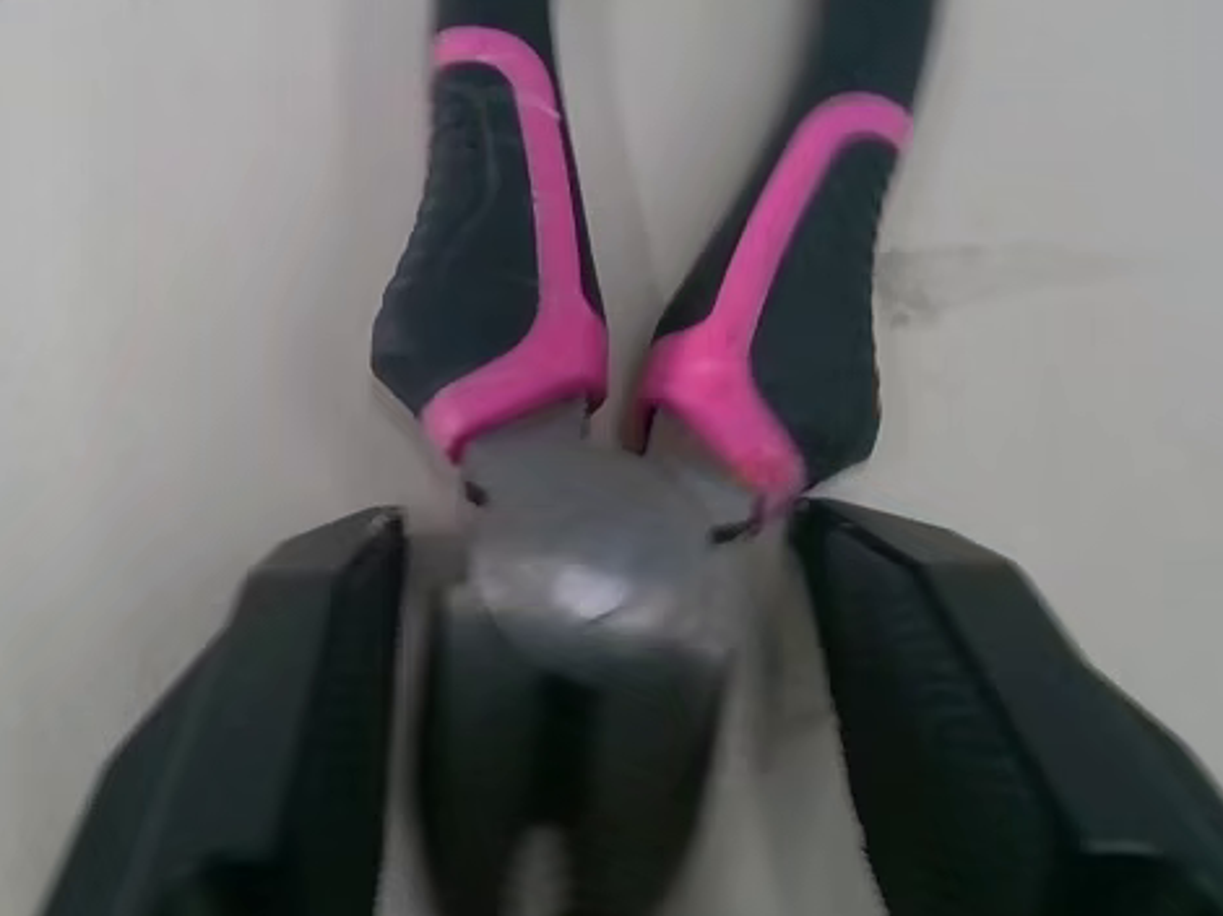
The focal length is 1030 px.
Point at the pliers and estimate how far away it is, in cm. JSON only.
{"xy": [591, 628], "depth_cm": 7.6}
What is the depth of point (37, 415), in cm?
11.1
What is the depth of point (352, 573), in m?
0.077
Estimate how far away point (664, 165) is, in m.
0.119
